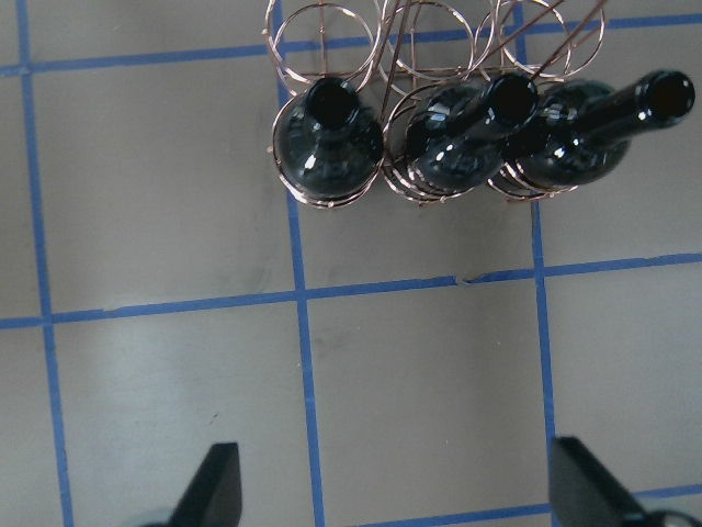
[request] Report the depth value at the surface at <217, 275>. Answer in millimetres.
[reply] approx. 492 mm
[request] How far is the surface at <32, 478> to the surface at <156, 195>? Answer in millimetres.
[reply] approx. 301 mm
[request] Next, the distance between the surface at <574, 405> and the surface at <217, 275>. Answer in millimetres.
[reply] approx. 379 mm
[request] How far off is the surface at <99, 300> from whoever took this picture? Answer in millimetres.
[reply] approx. 488 mm
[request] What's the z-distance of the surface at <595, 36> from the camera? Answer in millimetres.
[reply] approx. 499 mm
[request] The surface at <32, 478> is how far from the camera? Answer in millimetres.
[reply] approx. 491 mm
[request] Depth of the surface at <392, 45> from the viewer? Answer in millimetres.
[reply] approx. 491 mm
